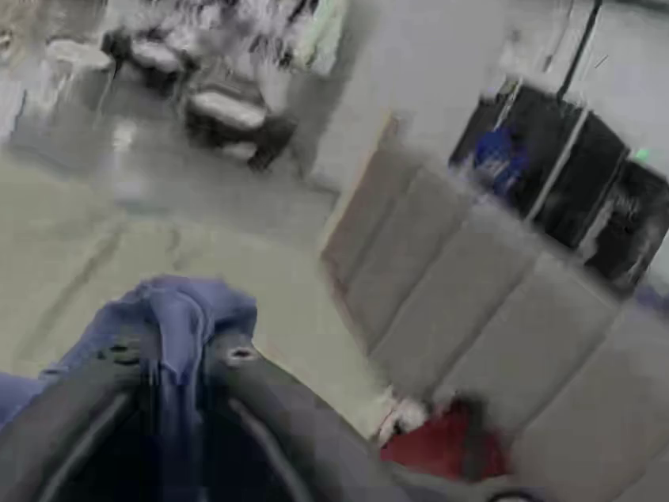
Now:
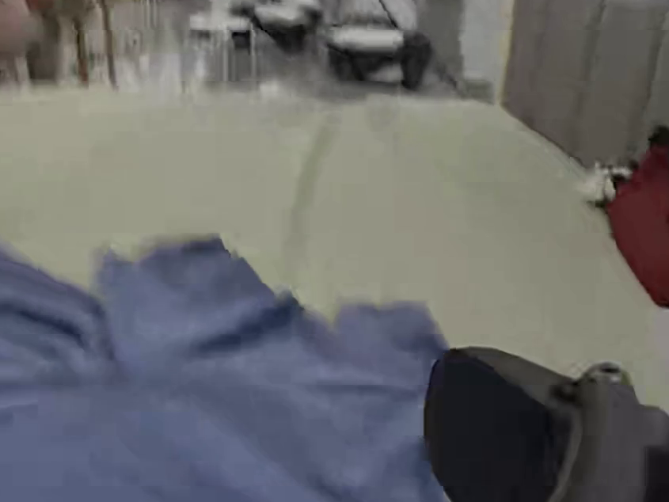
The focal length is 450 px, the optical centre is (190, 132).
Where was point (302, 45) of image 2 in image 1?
[166, 92]
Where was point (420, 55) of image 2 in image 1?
[278, 139]
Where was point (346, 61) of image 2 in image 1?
[204, 125]
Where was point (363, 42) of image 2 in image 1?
[223, 112]
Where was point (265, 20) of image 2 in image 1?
[139, 57]
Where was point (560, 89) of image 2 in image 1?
[386, 275]
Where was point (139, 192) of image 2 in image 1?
out of view
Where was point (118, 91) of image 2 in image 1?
out of view
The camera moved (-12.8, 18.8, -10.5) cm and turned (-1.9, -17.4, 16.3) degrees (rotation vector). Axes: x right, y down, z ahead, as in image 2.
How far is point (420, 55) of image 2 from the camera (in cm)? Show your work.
In image 1: (278, 139)
Lens distortion: too large to triangulate
Depth ≈ 264.3 cm
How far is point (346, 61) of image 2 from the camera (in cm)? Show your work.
In image 1: (204, 125)
Lens distortion: too large to triangulate
Depth ≈ 282.0 cm
